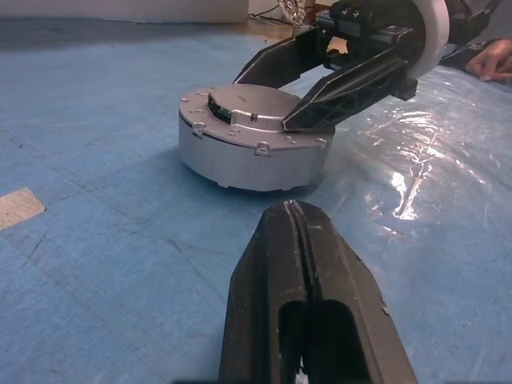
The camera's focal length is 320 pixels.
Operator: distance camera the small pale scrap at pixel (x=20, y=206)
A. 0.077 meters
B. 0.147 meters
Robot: B
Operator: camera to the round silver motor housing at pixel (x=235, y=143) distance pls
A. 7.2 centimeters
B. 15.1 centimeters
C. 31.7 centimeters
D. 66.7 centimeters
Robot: B
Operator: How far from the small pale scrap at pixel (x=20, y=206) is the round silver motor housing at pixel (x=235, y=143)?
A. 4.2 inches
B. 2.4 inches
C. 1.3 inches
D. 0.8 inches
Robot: A
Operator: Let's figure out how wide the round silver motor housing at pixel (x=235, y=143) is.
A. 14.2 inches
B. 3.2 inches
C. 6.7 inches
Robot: B
